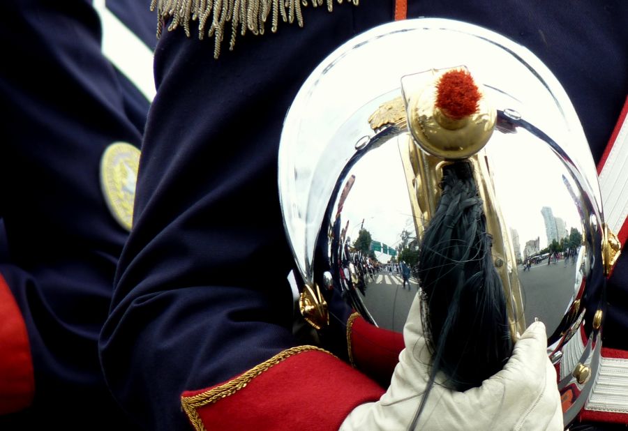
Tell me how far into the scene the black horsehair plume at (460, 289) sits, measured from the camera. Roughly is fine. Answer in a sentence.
The camera is 77 cm from the black horsehair plume at (460, 289).
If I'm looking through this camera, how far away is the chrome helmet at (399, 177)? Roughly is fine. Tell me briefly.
Approximately 85 cm.
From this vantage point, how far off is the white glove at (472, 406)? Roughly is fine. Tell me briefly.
Maybe 79 cm.
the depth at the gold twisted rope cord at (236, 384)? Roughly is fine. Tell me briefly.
Estimated at 91 cm.
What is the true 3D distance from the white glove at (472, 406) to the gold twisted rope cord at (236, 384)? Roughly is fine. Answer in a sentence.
The distance is about 20 cm.
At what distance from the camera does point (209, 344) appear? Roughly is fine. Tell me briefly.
Looks like 93 cm.
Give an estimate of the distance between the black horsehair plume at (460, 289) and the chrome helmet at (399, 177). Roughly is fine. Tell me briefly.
approx 12 cm
